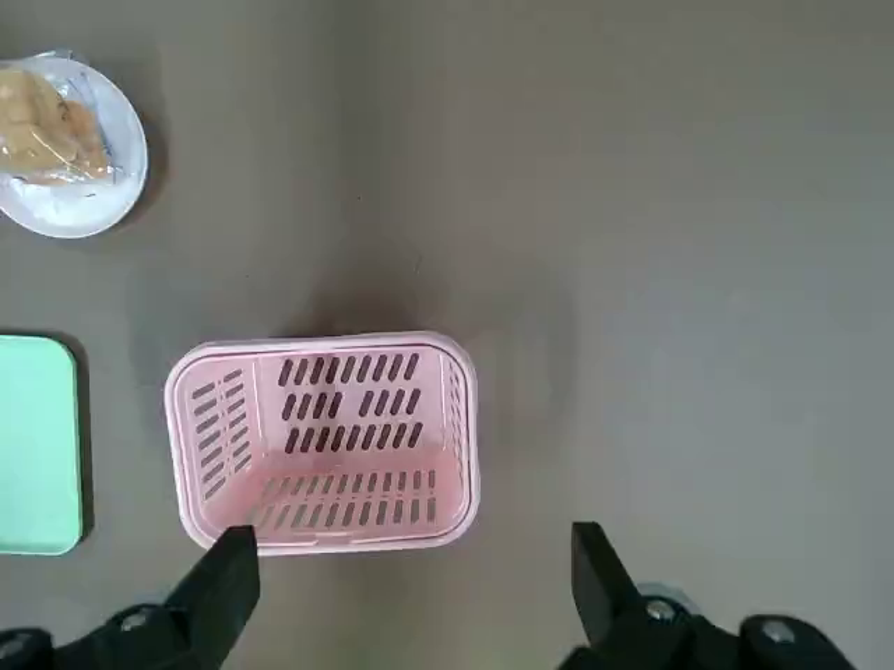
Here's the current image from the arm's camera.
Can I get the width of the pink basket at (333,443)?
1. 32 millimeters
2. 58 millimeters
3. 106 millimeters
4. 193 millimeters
4
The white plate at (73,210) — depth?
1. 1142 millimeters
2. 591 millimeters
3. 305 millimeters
2
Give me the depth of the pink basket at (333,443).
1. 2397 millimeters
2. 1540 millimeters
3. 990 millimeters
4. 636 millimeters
4
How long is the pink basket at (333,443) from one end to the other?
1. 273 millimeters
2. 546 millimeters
1
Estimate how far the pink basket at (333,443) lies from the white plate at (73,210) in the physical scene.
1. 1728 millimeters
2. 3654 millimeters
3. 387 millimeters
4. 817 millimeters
3
